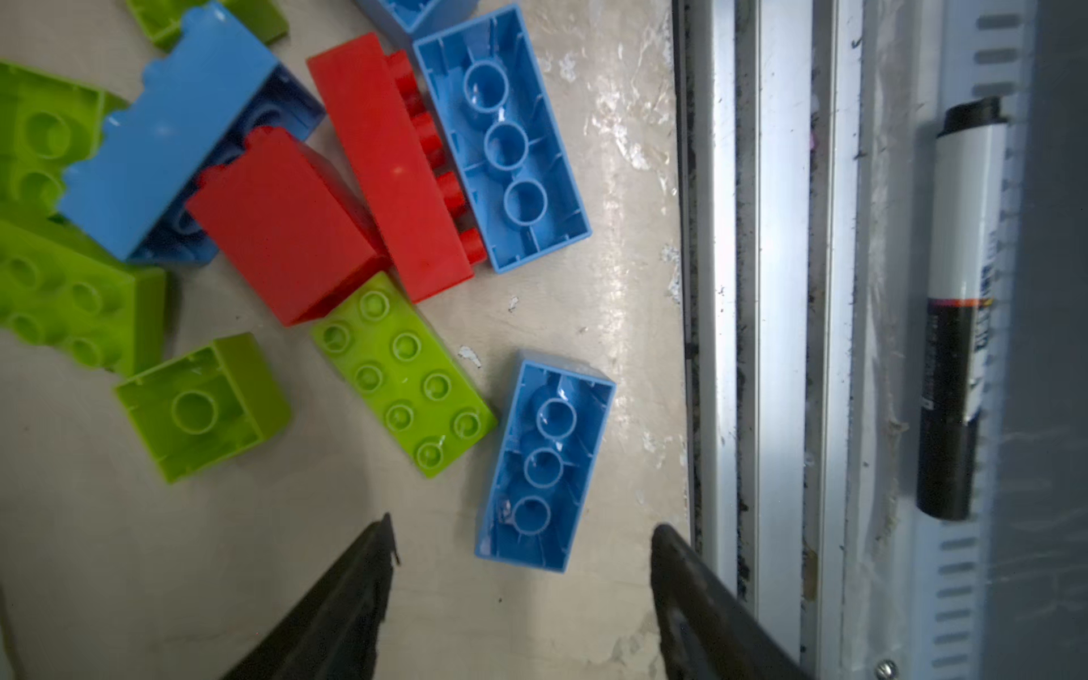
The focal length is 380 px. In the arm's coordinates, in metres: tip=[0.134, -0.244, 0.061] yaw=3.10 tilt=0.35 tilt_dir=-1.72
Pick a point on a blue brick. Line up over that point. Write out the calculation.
Blue brick: at (557, 414)
Going straight down, the gripper lands at: (515, 481)
Error right in the image: about 0.014 m
Error up in the image: about 0.021 m
Image right, in the arm's axes = (cos(yaw), sin(yaw)) = (cos(3.10), sin(3.10)) = (-0.999, 0.042)
Image up, in the arm's axes = (-sin(yaw), cos(yaw)) = (-0.042, -0.999)
Move = error right * image right + error up * image up = 0.014 * (-0.999, 0.042) + 0.021 * (-0.042, -0.999) = (-0.015, -0.020) m
Target = tip + move = (0.134, -0.244) + (-0.015, -0.020) = (0.119, -0.264) m
Distance to move = sqrt((-0.015)^2 + (-0.020)^2) = 0.025 m
Lined up before the move (within 0.02 m)? 0.025 >= 0.02, so no
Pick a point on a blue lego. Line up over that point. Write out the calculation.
Blue lego: at (221, 88)
Going straight down, the gripper lands at: (515, 481)
Error right in the image: about -0.074 m
Error up in the image: about 0.106 m
Image right, in the arm's axes = (cos(yaw), sin(yaw)) = (cos(3.10), sin(3.10)) = (-0.999, 0.042)
Image up, in the arm's axes = (-sin(yaw), cos(yaw)) = (-0.042, -0.999)
Move = error right * image right + error up * image up = -0.074 * (-0.999, 0.042) + 0.106 * (-0.042, -0.999) = (0.069, -0.109) m
Target = tip + move = (0.134, -0.244) + (0.069, -0.109) = (0.203, -0.353) m
Distance to move = sqrt(0.069^2 + (-0.109)^2) = 0.129 m
Lined up before the move (within 0.02 m)? 0.129 >= 0.02, so no
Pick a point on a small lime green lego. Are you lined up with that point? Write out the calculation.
Small lime green lego: at (81, 303)
Going straight down, the gripper lands at: (515, 481)
Error right in the image: about -0.119 m
Error up in the image: about 0.056 m
Image right, in the arm's axes = (cos(yaw), sin(yaw)) = (cos(3.10), sin(3.10)) = (-0.999, 0.042)
Image up, in the arm's axes = (-sin(yaw), cos(yaw)) = (-0.042, -0.999)
Move = error right * image right + error up * image up = -0.119 * (-0.999, 0.042) + 0.056 * (-0.042, -0.999) = (0.117, -0.061) m
Target = tip + move = (0.134, -0.244) + (0.117, -0.061) = (0.251, -0.305) m
Distance to move = sqrt(0.117^2 + (-0.061)^2) = 0.132 m
Lined up (within 0.02 m)? 0.132 >= 0.02, so no
